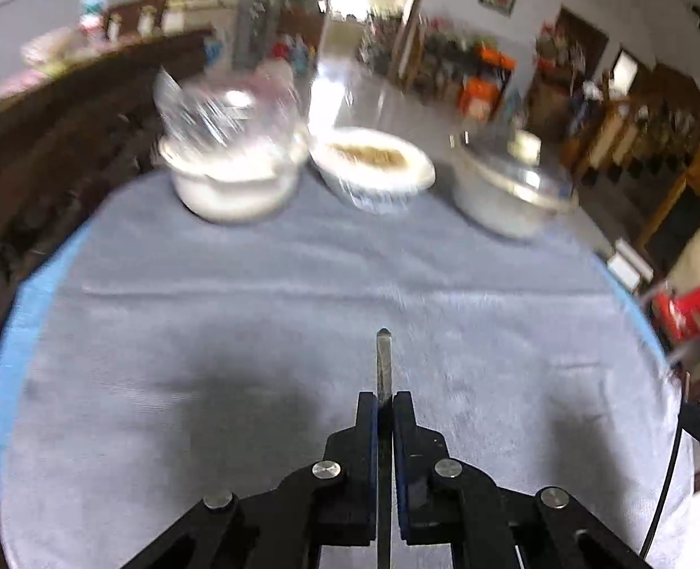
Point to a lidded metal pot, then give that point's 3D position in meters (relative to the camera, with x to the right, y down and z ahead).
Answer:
[515, 192], at (0.219, -0.129, 0.417)

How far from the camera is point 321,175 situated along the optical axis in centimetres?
51.1

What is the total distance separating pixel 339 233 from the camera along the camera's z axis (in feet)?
1.368

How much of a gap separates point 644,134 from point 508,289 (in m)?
3.474

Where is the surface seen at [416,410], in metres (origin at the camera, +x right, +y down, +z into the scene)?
(0.054, 0.104, 0.271)

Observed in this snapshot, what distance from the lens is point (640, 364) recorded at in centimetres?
35.6

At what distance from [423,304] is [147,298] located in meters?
0.283

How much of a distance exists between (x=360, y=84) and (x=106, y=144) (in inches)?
153.84

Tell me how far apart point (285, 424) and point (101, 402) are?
15.9cm

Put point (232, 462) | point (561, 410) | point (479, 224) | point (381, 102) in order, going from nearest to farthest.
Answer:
point (232, 462), point (561, 410), point (479, 224), point (381, 102)

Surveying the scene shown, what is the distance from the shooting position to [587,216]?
2.258 m

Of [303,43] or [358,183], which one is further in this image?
[303,43]

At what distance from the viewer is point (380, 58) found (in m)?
4.035

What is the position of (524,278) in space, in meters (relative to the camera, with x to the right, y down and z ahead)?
(0.236, -0.011, 0.428)

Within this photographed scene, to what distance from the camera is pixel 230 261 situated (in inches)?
13.87

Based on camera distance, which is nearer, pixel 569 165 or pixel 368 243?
pixel 368 243

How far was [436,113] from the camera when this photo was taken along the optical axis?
10.696 feet

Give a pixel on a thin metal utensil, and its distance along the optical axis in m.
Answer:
(384, 361), 0.132 m

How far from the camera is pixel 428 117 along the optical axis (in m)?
3.071

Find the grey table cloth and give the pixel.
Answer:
[267, 332]
